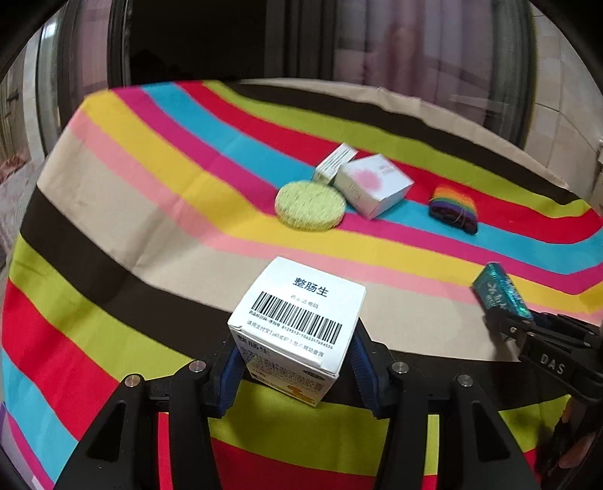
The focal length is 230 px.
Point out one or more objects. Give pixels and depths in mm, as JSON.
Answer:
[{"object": "pink-printed carton", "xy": [374, 185], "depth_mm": 245}, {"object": "white medicine box", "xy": [300, 320], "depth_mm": 86}, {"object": "striped cloth", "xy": [114, 210], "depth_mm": 150}, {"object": "green sponge", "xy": [309, 205], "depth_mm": 242}]

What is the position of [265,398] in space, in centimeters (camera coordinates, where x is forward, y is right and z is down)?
(11.6, -1.9, 7.9)

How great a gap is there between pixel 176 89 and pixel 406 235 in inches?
13.79

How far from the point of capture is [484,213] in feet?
0.925

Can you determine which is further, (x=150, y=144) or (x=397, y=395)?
(x=150, y=144)

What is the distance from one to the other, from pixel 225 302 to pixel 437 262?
8.10 inches

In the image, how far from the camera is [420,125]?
289 mm

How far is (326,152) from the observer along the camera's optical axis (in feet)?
1.021

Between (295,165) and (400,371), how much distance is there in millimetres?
280

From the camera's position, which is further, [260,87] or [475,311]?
[260,87]

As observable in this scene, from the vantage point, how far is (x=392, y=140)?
0.996ft

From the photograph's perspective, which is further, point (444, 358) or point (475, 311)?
point (475, 311)

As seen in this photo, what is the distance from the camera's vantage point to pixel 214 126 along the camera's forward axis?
0.250 metres

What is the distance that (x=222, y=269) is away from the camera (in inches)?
7.45

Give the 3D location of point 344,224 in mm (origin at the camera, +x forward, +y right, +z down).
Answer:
(249, 51, -39)

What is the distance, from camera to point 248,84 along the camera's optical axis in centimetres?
31.8

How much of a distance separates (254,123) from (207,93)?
93 millimetres

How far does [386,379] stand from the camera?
72 millimetres
